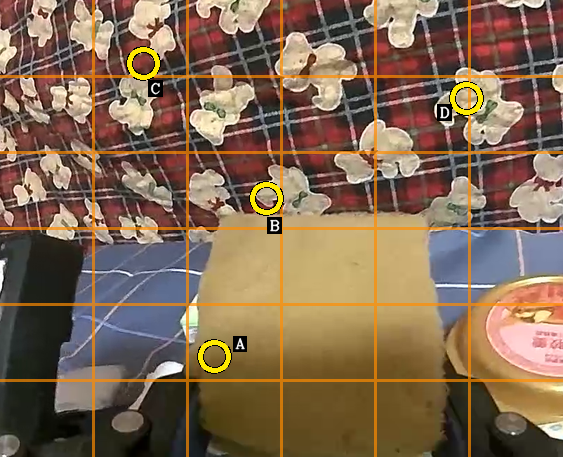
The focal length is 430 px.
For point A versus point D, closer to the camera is point A.
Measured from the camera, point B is 45.4 centimetres away.
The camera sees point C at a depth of 42.2 centimetres.
